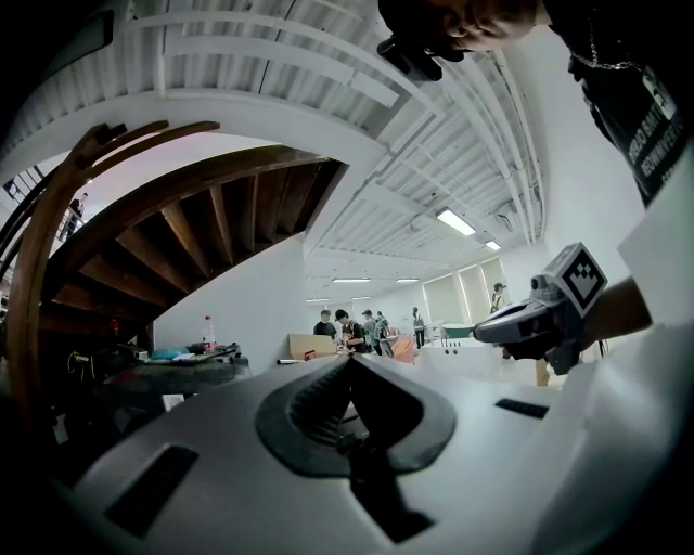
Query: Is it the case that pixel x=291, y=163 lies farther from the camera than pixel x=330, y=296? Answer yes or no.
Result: No
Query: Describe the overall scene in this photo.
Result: A wide-angle view shows a bright indoor space with white walls, a white ceiling with exposed beams, and a curved flight of wooden steps on the left. Several people are gathered in the background near tables. Someone close to the camera on the right has a gripper-like device on their arm.
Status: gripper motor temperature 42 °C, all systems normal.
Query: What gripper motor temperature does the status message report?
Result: 42 °C
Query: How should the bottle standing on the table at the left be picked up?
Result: Grasp it gently around the middle of its body and keep it upright as you lift.
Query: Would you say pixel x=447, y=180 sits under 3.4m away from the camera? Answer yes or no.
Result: Yes
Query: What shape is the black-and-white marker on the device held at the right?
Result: The marker is square.
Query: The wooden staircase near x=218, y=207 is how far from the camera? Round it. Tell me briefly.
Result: About 0.8m.
